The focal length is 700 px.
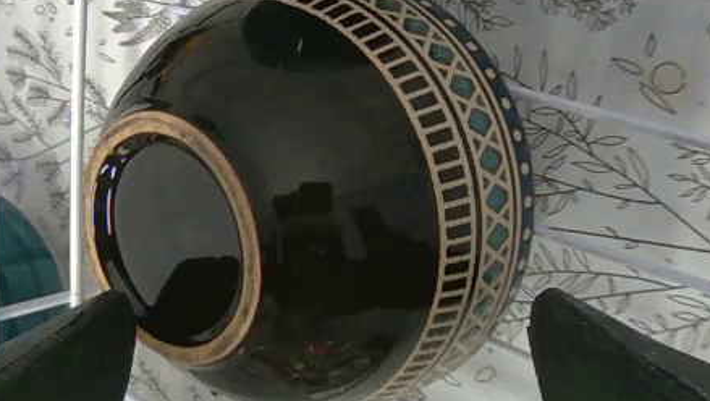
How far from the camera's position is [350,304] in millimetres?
130

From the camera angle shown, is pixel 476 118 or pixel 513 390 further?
pixel 513 390

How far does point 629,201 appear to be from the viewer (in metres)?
0.174

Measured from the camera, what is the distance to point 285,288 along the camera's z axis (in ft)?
0.419

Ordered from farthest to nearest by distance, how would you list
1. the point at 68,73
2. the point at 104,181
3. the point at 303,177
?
the point at 68,73
the point at 104,181
the point at 303,177

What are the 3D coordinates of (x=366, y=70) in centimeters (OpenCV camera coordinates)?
(0.2, -2.5, 13.4)

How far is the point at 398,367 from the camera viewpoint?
0.142 metres

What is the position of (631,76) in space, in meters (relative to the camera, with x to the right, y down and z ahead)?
(0.066, -0.029, 0.168)

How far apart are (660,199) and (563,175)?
2.4 cm

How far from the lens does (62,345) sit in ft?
0.361

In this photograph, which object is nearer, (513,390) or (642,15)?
(642,15)

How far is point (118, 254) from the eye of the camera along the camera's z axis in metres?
0.149

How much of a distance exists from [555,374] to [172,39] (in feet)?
0.346

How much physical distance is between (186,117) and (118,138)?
0.065ft

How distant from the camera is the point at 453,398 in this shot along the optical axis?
0.700ft

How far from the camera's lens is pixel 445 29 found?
0.487 feet

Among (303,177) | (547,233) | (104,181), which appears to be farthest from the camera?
(547,233)

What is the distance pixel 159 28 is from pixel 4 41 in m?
0.102

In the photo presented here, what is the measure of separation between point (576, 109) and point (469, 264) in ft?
0.201

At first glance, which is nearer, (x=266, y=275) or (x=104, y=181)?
(x=266, y=275)

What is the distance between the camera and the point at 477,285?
141 millimetres

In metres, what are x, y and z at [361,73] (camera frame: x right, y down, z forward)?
(0.001, -0.024, 0.133)

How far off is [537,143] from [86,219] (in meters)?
0.113
